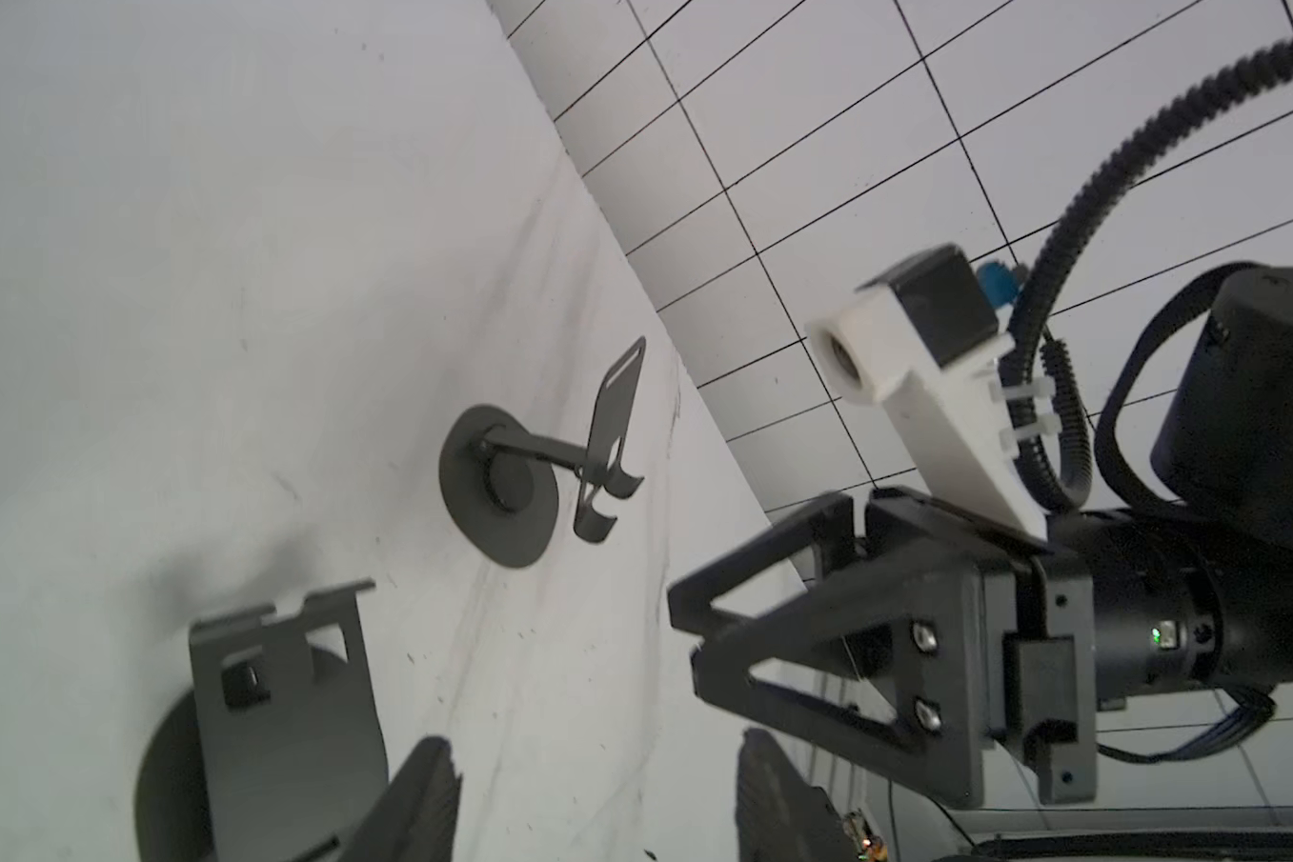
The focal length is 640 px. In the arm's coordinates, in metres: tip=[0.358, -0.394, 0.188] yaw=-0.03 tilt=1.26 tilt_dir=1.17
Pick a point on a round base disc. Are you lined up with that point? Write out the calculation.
Round base disc: pixel (508, 532)
Going straight down, the gripper lands at: (139, 824)
Gap right in the picture ≈ 0.136 m
Gap up in the picture ≈ 0.130 m
Picture right, in the arm's axes = (cos(yaw), sin(yaw)) = (cos(-0.03), sin(-0.03)) = (1.000, -0.030)
Picture up, in the arm's axes = (-sin(yaw), cos(yaw)) = (0.030, 1.000)
Move = gap right × picture right + gap up × picture up = 0.136 × (1.000, -0.030) + 0.130 × (0.030, 1.000) = (0.140, 0.126) m
Target = tip + move = (0.358, -0.394) + (0.140, 0.126) = (0.498, -0.268) m
Distance to move = √(0.140² + 0.126²) = 0.188 m
Lined up (within 0.02 m)? 0.188 ≥ 0.02, so no
